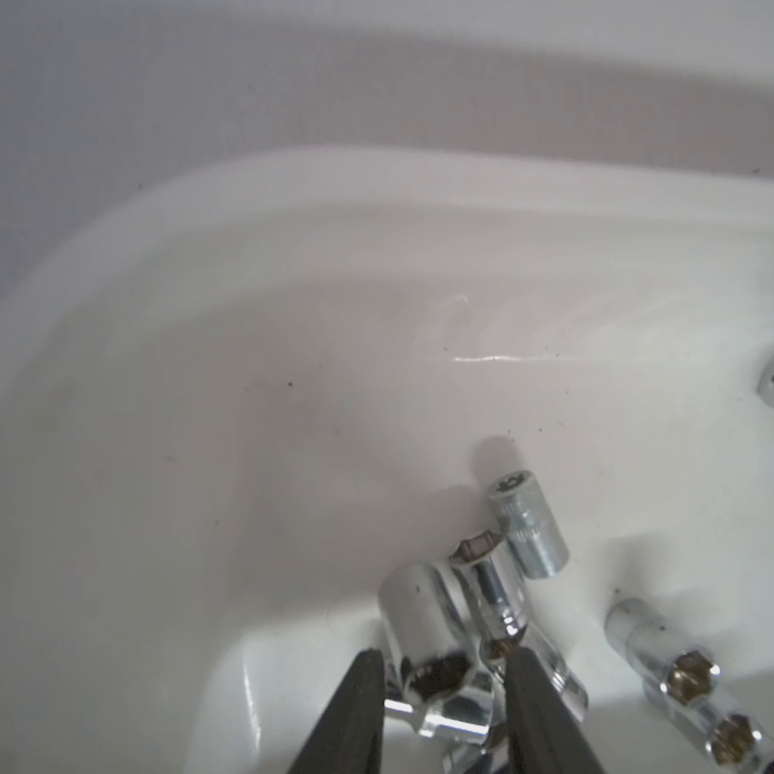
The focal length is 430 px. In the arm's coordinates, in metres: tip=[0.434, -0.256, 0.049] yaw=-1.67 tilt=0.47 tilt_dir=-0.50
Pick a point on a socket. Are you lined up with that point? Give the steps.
Socket: pixel (424, 631)
Where the gripper would land: (403, 614)
Error right in the image ~ 0.004 m
Error up in the image ~ -0.002 m
Image right, in the arm's axes = (cos(yaw), sin(yaw)) = (cos(-1.67), sin(-1.67)) = (-0.099, -0.995)
Image up, in the arm's axes = (-sin(yaw), cos(yaw)) = (0.995, -0.099)
Move = error right * image right + error up * image up = 0.004 * (-0.099, -0.995) + (-0.002) * (0.995, -0.099) = (-0.002, -0.004) m
Goal = tip + move = (0.434, -0.256) + (-0.002, -0.004) = (0.432, -0.260) m
Distance to move = sqrt((-0.002)**2 + (-0.004)**2) = 0.004 m
Lined up (within 0.02 m)? 0.004 < 0.02, so yes
